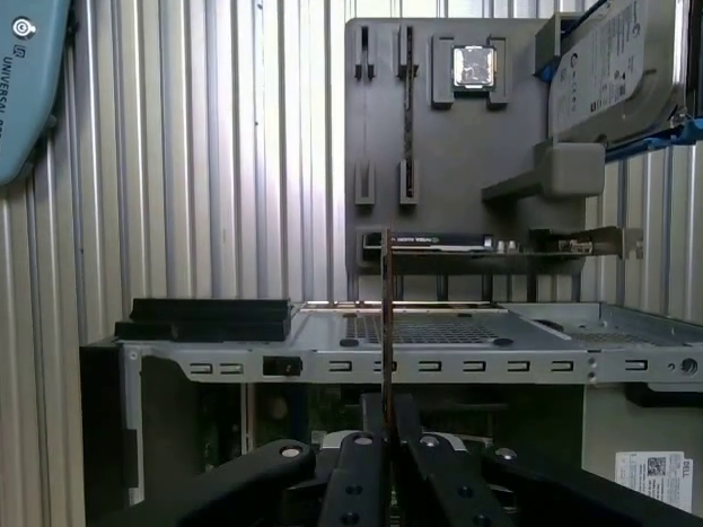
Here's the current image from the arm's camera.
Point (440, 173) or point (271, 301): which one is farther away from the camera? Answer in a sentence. From the camera's viewpoint, the farther of point (440, 173) and point (271, 301) is point (440, 173).
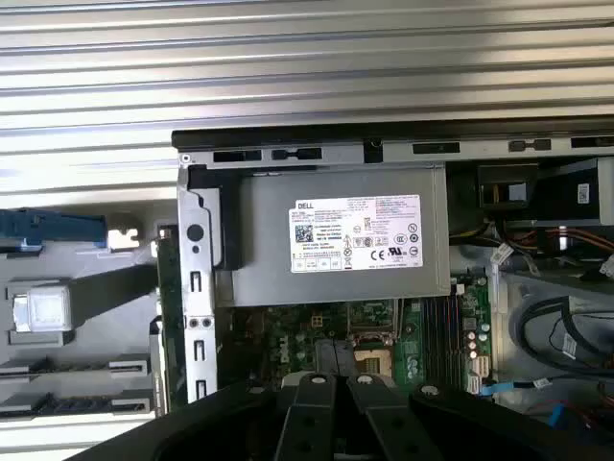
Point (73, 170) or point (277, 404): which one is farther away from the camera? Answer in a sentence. From the camera's viewpoint, the farther of point (73, 170) and point (277, 404) is point (73, 170).
